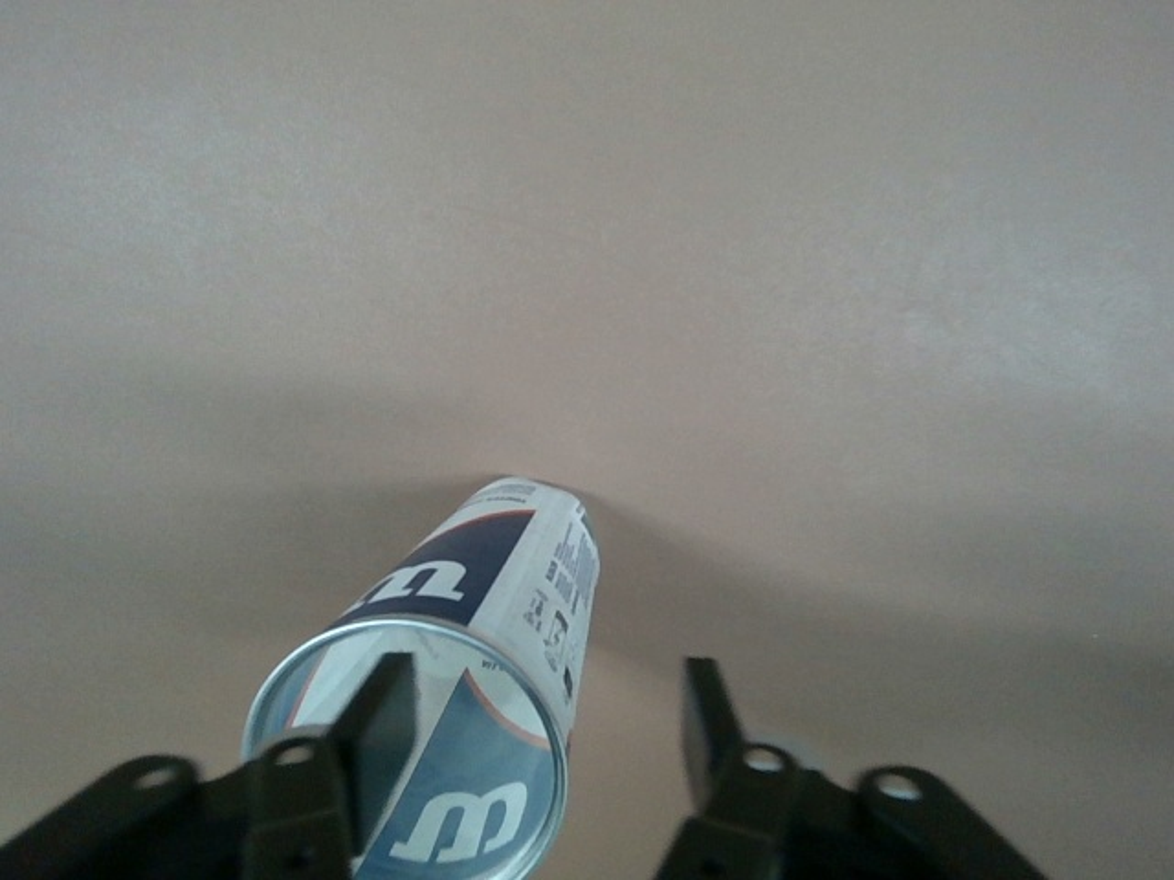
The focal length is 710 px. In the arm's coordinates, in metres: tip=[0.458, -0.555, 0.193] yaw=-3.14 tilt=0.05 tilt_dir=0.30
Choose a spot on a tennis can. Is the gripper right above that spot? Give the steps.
Tennis can: pixel (494, 587)
Going straight down, the gripper lands at: (548, 716)
Offset right in the image ~ -0.016 m
Offset up in the image ~ 0.023 m
Image right, in the arm's axes = (cos(yaw), sin(yaw)) = (cos(-3.14), sin(-3.14)) = (-1.000, -0.002)
Image up, in the arm's axes = (-sin(yaw), cos(yaw)) = (0.002, -1.000)
Move = offset right * image right + offset up * image up = -0.016 * (-1.000, -0.002) + 0.023 * (0.002, -1.000) = (0.016, -0.023) m
New position = tip + move = (0.458, -0.555) + (0.016, -0.023) = (0.474, -0.578) m
Length of the move = sqrt(0.016**2 + (-0.023)**2) = 0.028 m
Lined up (within 0.02 m)? 0.028 >= 0.02, so no
